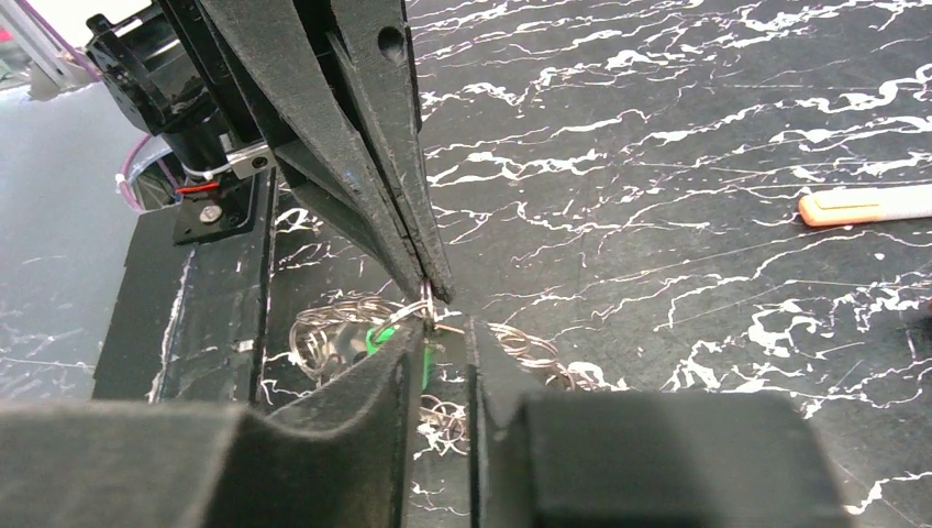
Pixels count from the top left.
[request] Compared with the jaws, is the orange-and-grey tube on the left or the right?
A. left
B. right
[reply] B. right
[request] What is the projected distance from the fingertips to the orange-and-grey tube along the approach direction?
A. 267 mm
B. 146 mm
[reply] B. 146 mm
